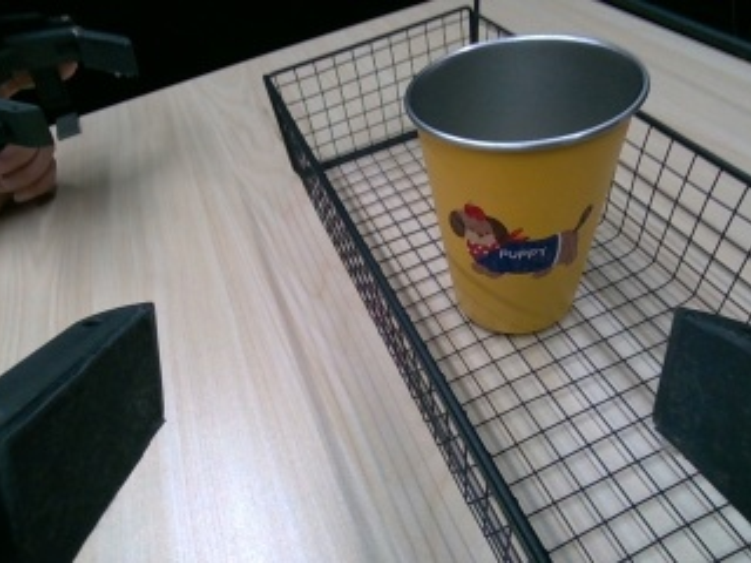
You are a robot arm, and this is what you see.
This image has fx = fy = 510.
- What's the physical length of the cup @ (524, 104)?
- around 0.116 meters
- Find the true width of the cup @ (524, 104).
- The cup @ (524, 104): about 0.072 meters.
- i need the depth for the cup @ (524, 104)
- About 0.229 meters.
- please estimate depth for the basket @ (583, 491)
- The depth is 0.195 meters.
- How much distance lies between the cup @ (524, 104) and the basket @ (583, 491), point to point?
- About 0.164 meters apart.
